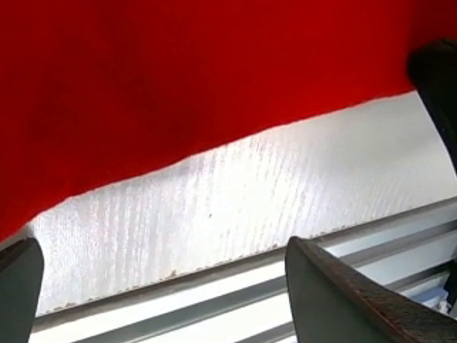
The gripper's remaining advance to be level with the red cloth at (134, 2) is 0.027 metres.
